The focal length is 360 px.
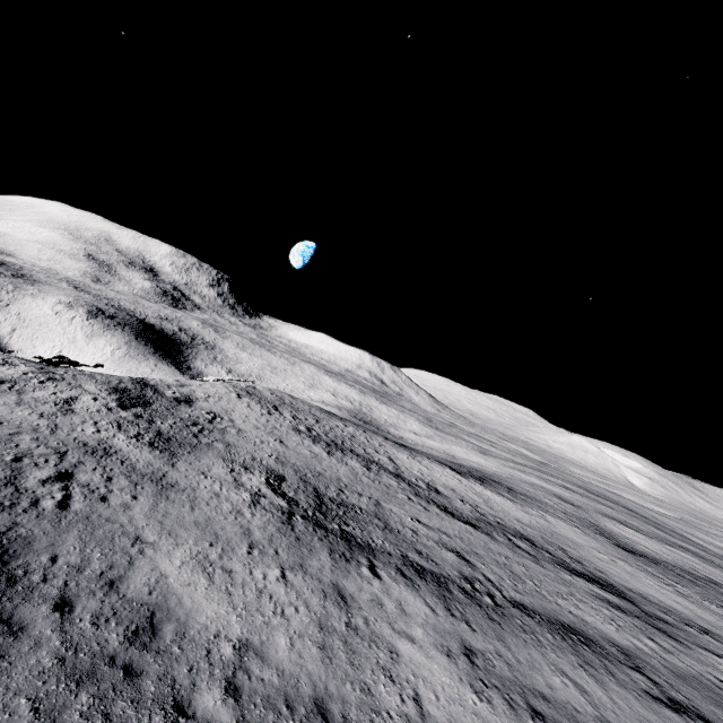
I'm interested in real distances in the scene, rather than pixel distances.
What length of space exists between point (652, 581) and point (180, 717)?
38960mm

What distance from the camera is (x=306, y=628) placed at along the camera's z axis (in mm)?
9961

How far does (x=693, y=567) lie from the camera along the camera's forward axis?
46.1 metres

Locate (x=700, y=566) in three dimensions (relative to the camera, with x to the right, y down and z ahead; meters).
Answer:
(46.13, 27.86, 49.12)

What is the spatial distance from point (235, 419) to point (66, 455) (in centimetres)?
1586

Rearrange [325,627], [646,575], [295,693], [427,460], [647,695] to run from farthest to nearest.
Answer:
[427,460]
[646,575]
[647,695]
[325,627]
[295,693]

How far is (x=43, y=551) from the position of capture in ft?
30.3

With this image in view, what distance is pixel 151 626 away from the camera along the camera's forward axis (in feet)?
27.1

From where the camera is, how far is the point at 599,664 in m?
13.6

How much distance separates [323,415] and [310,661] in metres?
41.2

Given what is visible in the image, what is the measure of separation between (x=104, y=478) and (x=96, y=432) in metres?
5.55

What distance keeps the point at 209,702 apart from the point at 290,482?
14.6 meters

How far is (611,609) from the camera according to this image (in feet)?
66.0

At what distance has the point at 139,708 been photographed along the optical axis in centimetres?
643

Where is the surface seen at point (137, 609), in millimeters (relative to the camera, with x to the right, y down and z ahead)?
(-5321, 5884, 8578)

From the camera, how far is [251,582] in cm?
1098

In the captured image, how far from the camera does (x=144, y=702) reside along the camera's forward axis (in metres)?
6.57

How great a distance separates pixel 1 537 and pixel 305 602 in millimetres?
8181

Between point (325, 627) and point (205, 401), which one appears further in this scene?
point (205, 401)

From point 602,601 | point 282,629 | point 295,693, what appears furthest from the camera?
point 602,601

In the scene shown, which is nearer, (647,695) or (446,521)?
(647,695)

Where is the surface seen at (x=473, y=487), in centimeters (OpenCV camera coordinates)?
(1297, 1454, 4172)

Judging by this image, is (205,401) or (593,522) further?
(593,522)
